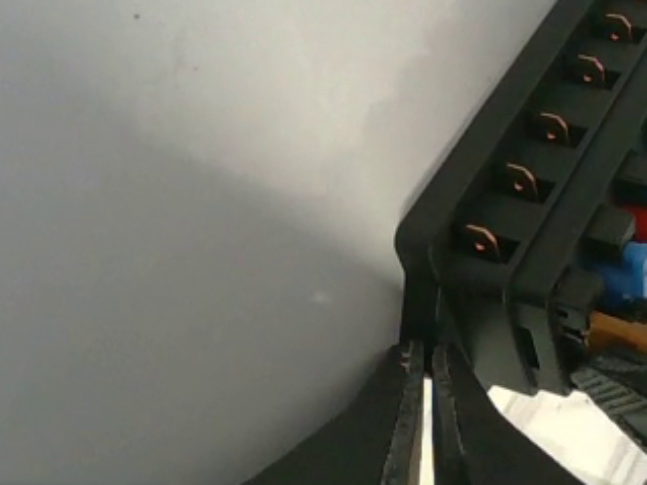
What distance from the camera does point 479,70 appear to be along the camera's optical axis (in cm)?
14.7

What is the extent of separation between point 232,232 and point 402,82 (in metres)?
0.041

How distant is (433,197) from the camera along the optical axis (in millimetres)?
140

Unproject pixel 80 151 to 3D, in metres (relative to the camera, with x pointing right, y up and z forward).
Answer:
(-0.025, 0.009, 0.086)

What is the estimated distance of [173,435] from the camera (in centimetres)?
10.8

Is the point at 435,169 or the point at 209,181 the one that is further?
the point at 435,169

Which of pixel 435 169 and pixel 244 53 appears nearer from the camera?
pixel 244 53

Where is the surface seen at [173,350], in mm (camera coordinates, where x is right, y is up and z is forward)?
(-19, -14, 104)

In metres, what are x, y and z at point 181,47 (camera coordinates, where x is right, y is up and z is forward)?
(-0.016, 0.022, 0.093)

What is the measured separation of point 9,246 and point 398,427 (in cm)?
5.0

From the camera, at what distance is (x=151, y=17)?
0.089 metres

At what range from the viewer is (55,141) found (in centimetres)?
8.4

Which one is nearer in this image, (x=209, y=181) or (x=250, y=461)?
(x=209, y=181)

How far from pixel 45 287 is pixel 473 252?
0.247 feet

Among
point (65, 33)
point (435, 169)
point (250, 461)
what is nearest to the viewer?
point (65, 33)

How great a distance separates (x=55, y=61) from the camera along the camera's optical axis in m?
0.081

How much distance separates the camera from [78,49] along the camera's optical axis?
3.27 inches

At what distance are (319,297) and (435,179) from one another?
0.108ft

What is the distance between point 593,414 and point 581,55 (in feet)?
0.538

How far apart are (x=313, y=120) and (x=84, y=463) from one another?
0.176 feet

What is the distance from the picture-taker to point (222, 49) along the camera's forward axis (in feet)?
0.320

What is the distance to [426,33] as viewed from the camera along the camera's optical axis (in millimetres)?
131

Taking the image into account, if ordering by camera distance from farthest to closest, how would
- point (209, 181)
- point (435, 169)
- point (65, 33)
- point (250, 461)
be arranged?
point (435, 169) > point (250, 461) > point (209, 181) > point (65, 33)
